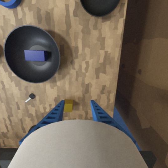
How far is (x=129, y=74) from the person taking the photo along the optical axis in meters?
0.71

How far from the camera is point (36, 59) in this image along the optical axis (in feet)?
1.16

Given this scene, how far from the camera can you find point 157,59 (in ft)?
1.52

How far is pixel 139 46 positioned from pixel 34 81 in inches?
23.37

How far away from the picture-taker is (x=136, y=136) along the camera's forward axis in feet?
2.07

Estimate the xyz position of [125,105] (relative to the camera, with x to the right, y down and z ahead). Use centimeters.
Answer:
(31.3, 16.6, 78.9)

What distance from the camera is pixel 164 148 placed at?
16.93 inches

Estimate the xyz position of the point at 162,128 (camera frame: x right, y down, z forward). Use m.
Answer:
(0.327, 0.190, 0.439)

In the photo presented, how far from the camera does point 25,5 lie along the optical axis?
13.02 inches

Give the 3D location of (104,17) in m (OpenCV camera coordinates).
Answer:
(0.073, -0.232, 0.355)

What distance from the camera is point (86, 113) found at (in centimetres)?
48.2

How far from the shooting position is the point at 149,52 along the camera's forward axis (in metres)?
0.51

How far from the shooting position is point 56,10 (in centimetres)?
34.0

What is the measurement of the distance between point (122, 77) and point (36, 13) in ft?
2.36

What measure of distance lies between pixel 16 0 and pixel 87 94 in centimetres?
41.8

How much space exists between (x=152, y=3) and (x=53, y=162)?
0.70 m

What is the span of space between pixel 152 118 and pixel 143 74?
0.741 ft

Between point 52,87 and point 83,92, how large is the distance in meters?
0.14

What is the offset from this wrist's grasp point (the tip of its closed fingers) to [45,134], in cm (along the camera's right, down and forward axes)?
(-0.9, -0.1, -9.2)
